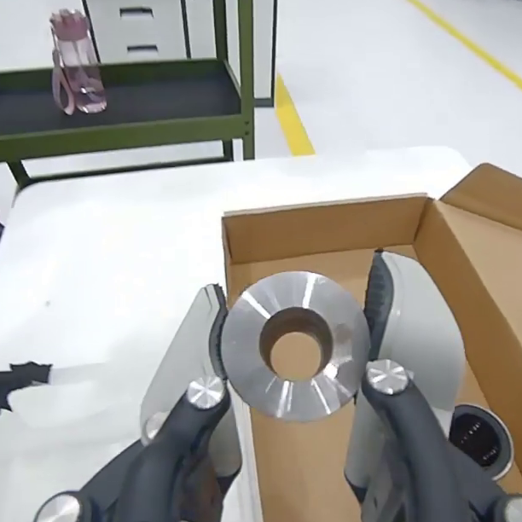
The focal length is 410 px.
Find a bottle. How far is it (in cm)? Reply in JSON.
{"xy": [76, 77], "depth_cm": 95.3}
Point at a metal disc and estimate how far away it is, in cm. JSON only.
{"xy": [281, 304], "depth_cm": 10.7}
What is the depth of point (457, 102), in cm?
211.6
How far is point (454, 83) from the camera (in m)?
2.281
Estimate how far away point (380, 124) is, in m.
1.913
